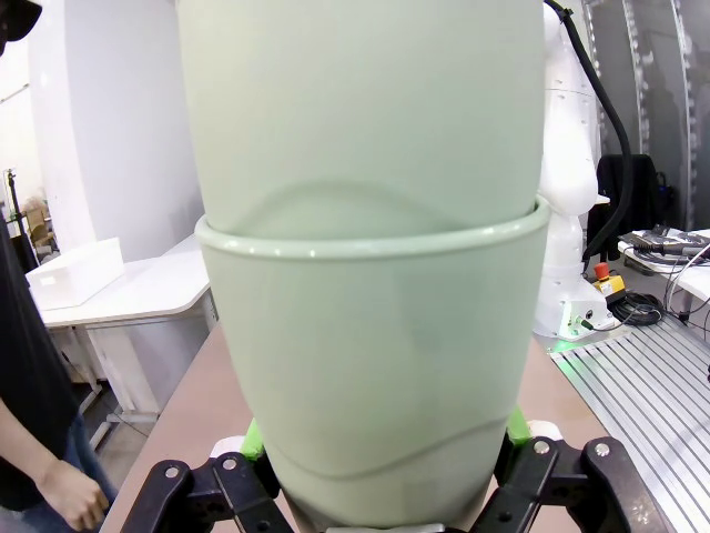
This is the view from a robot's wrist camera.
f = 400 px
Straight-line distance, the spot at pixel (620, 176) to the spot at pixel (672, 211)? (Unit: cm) Looks like 130.3 cm.
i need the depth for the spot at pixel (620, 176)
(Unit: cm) Its depth is about 205.3 cm.
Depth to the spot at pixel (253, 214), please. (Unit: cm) I'd say 6.8 cm.
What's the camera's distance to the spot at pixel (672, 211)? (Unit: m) 2.704 m from the camera.
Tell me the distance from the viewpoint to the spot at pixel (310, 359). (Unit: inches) Roughly 2.9 in.
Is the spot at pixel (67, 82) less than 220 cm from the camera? yes
